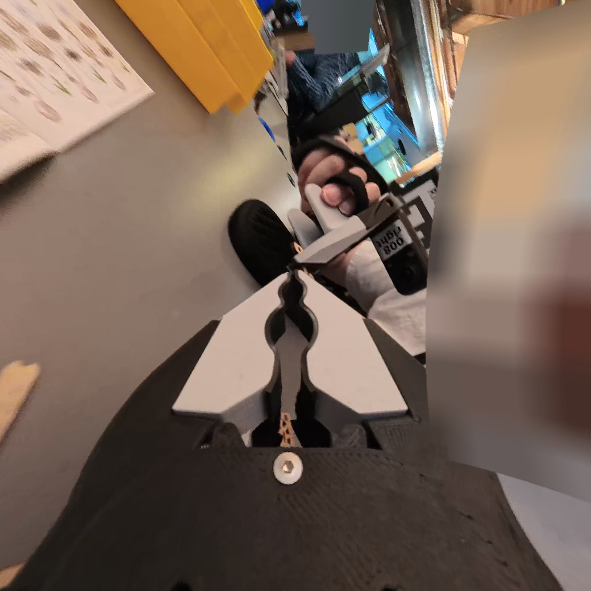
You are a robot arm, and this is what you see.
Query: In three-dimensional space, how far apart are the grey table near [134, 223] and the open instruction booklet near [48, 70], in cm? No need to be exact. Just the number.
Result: 10
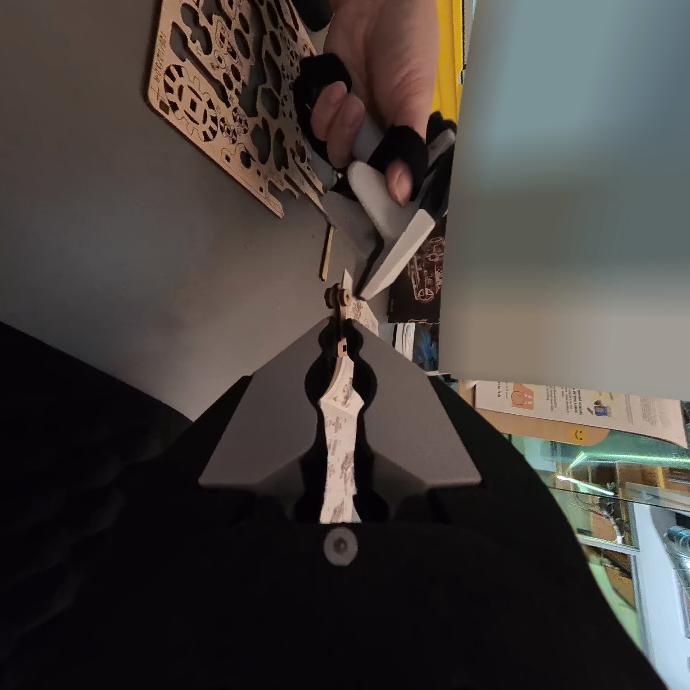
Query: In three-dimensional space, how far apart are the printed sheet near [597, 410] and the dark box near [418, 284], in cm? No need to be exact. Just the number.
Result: 35
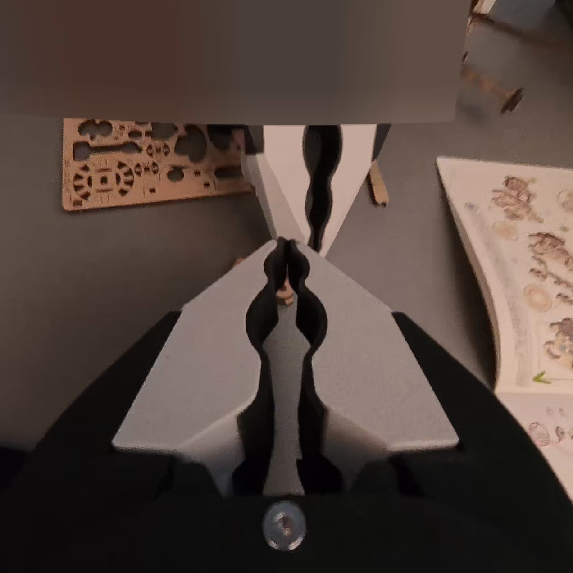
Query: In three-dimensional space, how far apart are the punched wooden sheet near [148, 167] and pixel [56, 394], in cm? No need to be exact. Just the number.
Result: 12
